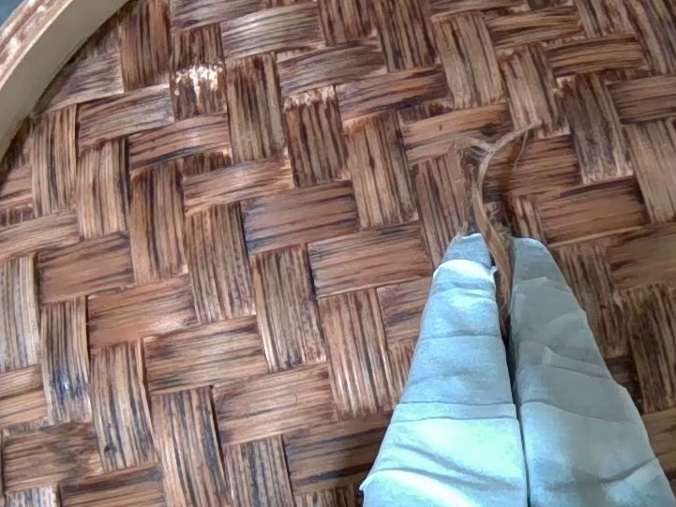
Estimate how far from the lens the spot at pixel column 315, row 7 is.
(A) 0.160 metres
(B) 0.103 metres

A

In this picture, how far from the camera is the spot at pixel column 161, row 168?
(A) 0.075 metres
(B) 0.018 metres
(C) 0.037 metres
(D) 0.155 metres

D

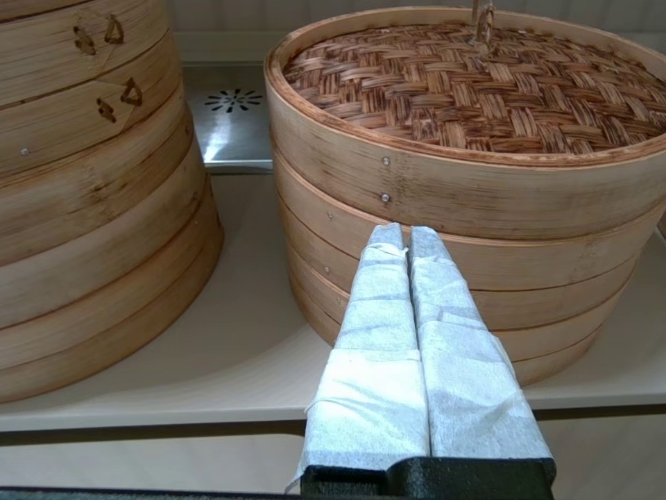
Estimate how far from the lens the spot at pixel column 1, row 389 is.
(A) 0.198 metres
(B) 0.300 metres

B

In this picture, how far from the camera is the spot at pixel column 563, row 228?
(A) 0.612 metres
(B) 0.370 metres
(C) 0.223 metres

C

